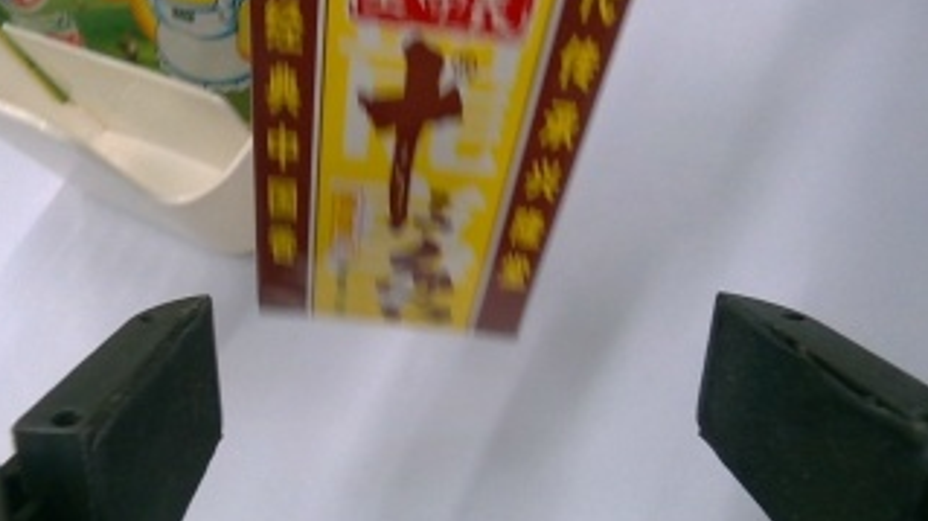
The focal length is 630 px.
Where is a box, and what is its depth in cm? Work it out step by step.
Position in the image: (432, 48)
Edges: (257, 138), (580, 138)
Size in the image = 580 - 257 = 323 px
Actual size ≈ 6.3 cm
Depth = focal length × actual size / size in the image = 630 × 6.3 / 323 = 12.3 cm
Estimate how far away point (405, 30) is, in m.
0.111
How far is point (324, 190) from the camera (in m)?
0.131
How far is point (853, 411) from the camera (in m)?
0.068
